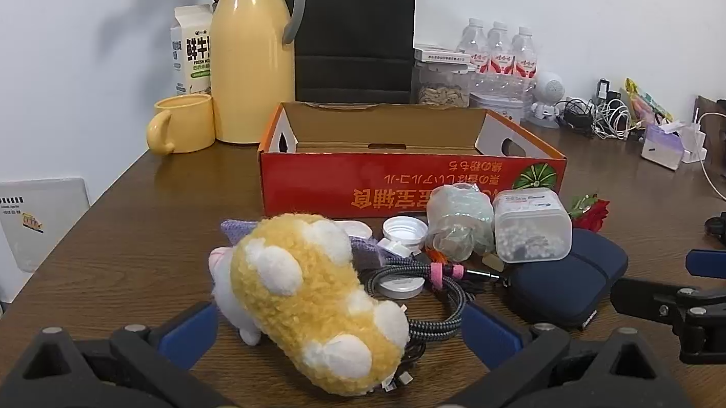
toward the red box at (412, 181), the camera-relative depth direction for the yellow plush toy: farther
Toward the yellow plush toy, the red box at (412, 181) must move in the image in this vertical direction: down.
